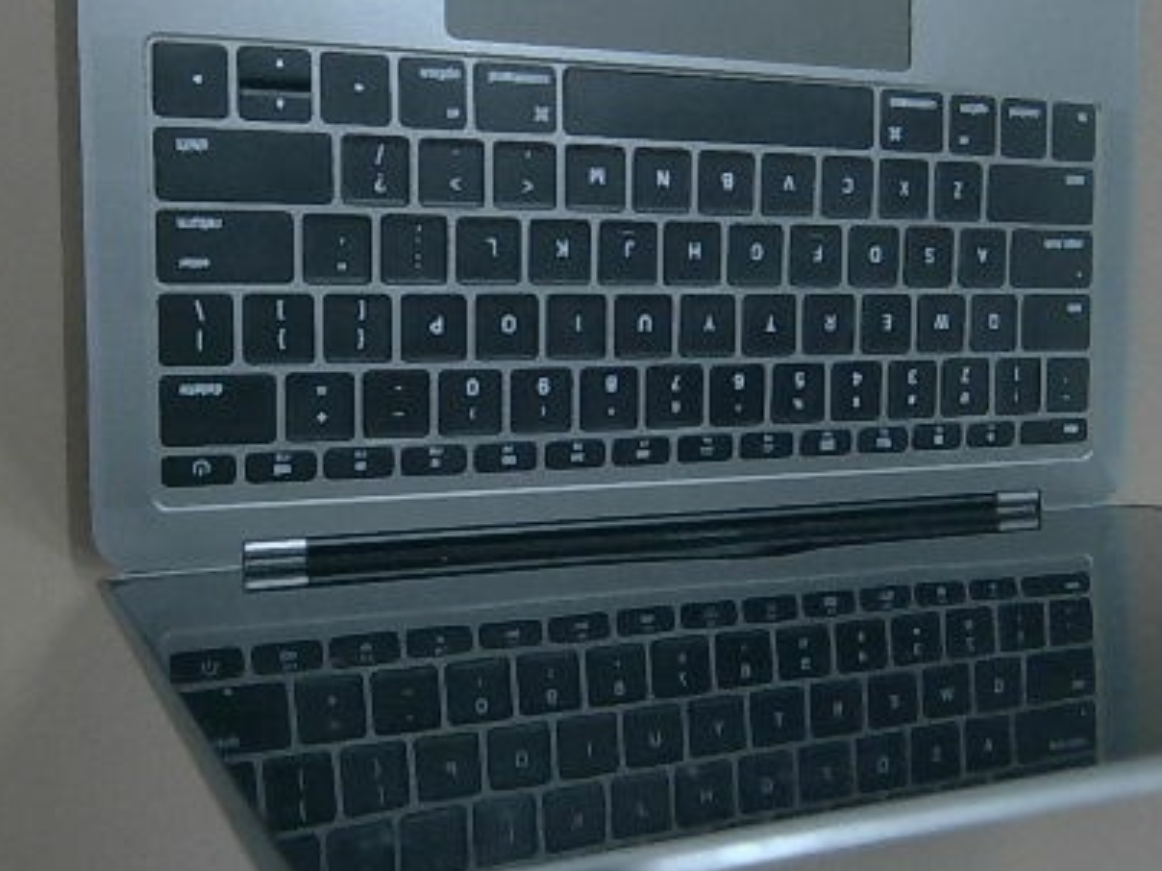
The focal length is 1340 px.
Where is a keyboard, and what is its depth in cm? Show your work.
Pixel: (445, 269)
Endpoints: (622, 67), (622, 480)
Span in the image = 480 - 67 = 413 px
Real span ≈ 10.5 cm
Distance from the camera = focal length * real span / span in the image = 1340 * 10.5 / 413 = 34.1 cm
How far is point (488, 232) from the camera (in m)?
0.330
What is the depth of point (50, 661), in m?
0.308
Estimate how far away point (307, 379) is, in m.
0.316
